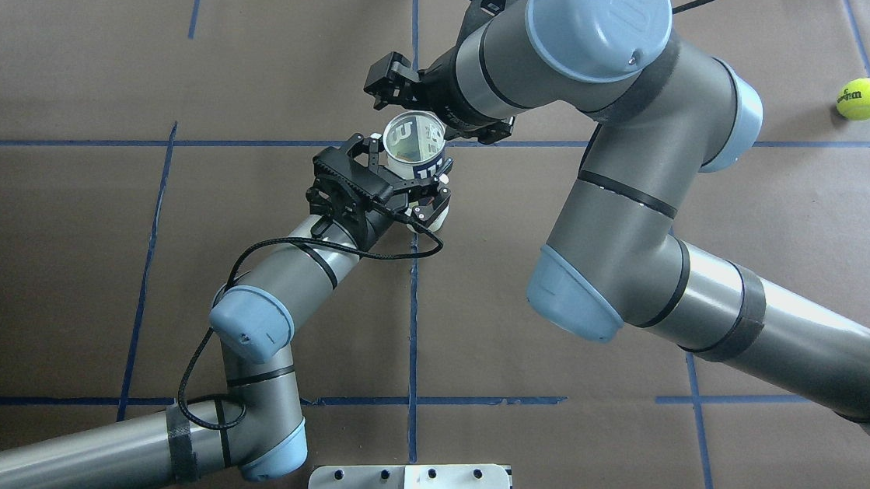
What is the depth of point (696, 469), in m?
0.729
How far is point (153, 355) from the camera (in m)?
0.773
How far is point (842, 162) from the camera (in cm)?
89.3
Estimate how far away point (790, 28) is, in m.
0.984
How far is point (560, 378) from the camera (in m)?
0.767
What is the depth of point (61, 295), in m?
0.797
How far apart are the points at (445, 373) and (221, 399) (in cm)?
30.6
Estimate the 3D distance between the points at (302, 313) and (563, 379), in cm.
41.2
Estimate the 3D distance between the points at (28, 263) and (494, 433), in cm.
73.2
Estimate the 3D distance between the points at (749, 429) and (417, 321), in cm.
48.0
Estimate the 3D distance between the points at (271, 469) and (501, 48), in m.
0.488
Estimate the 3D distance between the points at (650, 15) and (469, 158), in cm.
57.6
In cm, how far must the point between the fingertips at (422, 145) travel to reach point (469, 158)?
20.7
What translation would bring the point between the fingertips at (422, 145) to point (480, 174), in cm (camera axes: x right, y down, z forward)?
9.3, 2.5, 18.4
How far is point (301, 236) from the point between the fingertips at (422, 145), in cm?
21.5
